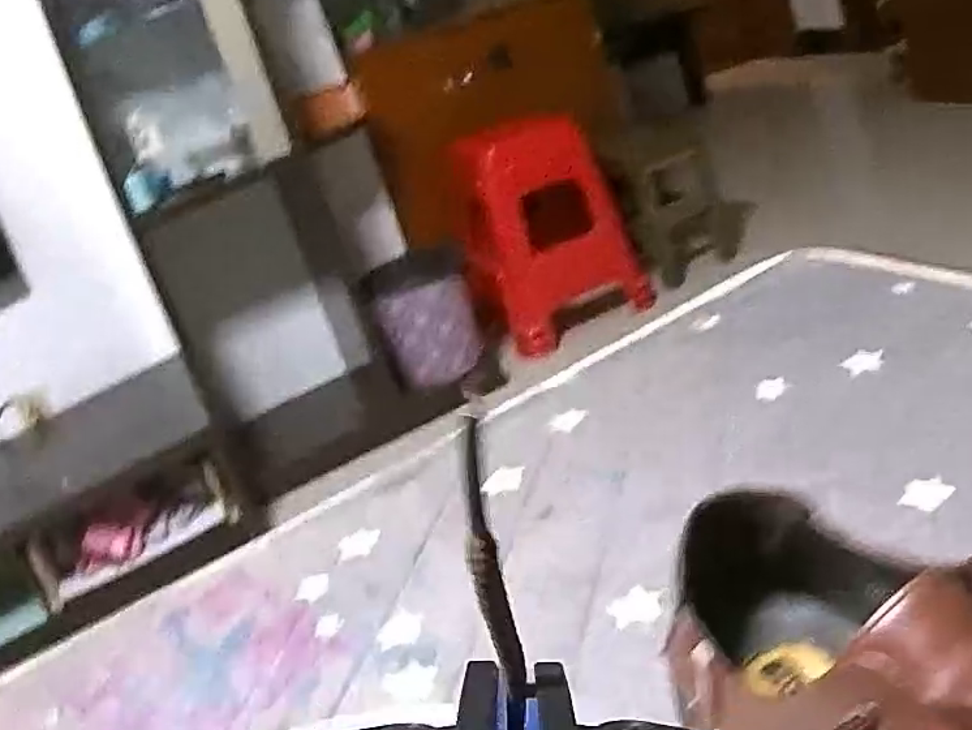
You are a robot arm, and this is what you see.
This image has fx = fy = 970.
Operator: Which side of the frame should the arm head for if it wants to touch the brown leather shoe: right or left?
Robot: right
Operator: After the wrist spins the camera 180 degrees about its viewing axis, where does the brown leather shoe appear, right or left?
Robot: left
